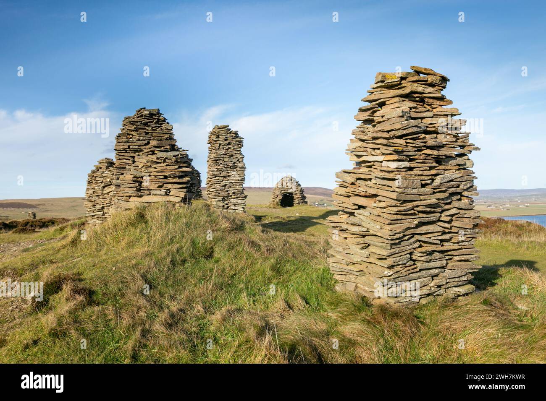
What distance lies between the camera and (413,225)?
20.0 ft

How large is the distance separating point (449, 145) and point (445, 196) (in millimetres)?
1092

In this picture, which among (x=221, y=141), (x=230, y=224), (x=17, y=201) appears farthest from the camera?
(x=17, y=201)

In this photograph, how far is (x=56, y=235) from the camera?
20078 mm

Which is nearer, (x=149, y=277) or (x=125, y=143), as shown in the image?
(x=149, y=277)

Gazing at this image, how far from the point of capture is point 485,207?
215 ft

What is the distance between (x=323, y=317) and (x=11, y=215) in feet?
190

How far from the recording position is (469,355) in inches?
186

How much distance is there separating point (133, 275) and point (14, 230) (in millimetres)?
23771

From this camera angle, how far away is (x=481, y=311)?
5.55 metres

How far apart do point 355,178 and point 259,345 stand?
399 centimetres

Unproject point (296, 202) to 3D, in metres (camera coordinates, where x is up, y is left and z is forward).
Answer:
(-0.27, -2.77, 37.38)

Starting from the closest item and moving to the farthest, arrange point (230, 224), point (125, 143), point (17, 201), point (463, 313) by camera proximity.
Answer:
point (463, 313) → point (230, 224) → point (125, 143) → point (17, 201)

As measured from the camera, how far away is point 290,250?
10195 mm

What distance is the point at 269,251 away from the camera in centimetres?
936

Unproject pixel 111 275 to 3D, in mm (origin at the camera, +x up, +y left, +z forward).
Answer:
(-1768, 3798, 7559)

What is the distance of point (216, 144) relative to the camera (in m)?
23.0

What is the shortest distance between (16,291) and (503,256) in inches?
676

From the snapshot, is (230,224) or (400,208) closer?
(400,208)

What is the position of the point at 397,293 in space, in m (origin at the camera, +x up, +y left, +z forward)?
(-1.73, -2.30, 5.94)

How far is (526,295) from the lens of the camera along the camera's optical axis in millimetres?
7277

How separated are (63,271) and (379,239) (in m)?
7.74
